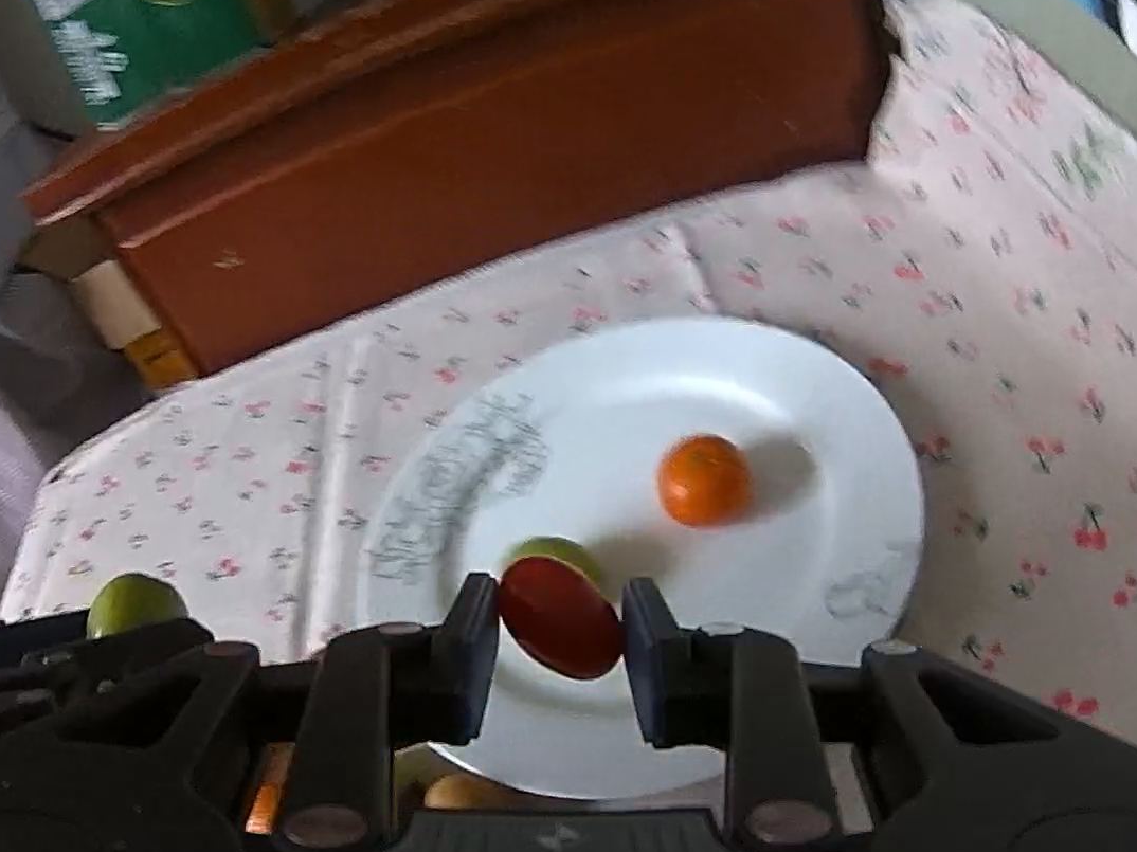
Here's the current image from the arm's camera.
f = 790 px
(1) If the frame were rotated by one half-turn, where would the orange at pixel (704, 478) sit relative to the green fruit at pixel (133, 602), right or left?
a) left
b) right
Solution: a)
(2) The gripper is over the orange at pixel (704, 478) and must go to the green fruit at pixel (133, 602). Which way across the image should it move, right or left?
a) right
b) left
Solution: b)
